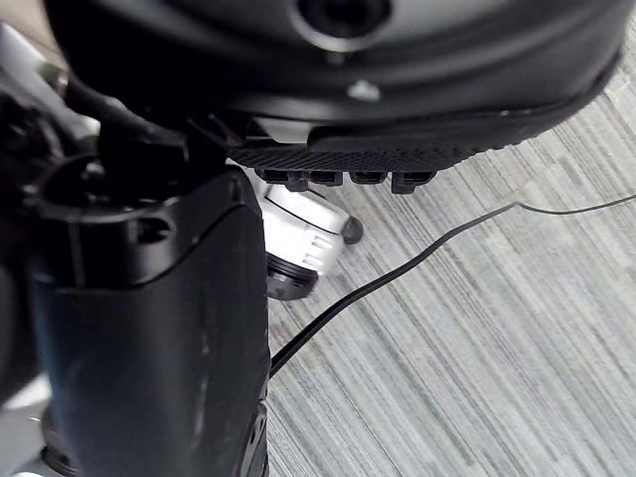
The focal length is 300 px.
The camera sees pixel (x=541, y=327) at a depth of 54.5 cm.
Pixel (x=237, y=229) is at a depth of 6.1 cm.
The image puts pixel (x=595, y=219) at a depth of 53.7 cm.
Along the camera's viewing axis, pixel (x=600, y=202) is 53.7 cm out.
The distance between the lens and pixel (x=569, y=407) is 54.0 cm.
